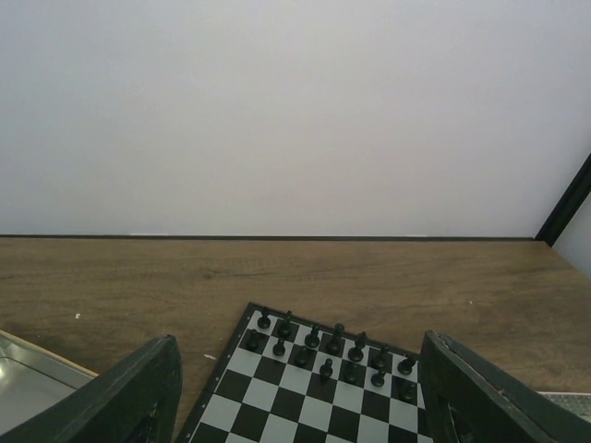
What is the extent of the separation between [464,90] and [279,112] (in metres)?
0.314

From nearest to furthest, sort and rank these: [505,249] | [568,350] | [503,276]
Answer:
1. [568,350]
2. [503,276]
3. [505,249]

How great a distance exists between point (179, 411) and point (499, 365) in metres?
0.421

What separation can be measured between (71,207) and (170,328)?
0.285m

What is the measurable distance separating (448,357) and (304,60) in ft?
1.712

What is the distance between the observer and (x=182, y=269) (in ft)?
1.843

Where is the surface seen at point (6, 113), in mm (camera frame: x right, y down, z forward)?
(-400, -151, 488)

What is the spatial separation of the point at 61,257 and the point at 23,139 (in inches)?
6.96

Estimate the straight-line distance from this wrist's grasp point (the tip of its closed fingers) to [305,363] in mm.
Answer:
365

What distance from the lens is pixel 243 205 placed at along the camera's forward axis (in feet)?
2.125

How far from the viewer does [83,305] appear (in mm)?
477

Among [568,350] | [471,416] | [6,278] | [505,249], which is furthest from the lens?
[505,249]

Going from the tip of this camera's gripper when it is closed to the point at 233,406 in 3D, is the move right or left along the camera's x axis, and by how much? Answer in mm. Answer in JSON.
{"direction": "left", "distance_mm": 70}

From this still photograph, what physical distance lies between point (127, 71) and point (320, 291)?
1.374 ft

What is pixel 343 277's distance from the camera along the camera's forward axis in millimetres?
604

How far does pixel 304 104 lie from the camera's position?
1.846 feet

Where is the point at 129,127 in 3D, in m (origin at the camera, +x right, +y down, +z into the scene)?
(-0.250, -0.143, 0.531)

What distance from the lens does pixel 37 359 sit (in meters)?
0.373

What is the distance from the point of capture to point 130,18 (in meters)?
0.454

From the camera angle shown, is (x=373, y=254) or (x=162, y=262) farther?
(x=373, y=254)

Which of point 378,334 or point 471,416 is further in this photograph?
point 378,334

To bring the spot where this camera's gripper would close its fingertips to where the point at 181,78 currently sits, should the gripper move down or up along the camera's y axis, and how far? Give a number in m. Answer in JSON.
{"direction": "up", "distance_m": 0.240}

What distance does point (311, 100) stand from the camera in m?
0.561

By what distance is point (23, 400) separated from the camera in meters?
0.369

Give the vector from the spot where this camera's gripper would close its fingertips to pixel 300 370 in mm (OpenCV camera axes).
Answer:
(1, 138, 333)

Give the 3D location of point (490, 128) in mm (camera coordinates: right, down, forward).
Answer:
(350, -175, 656)
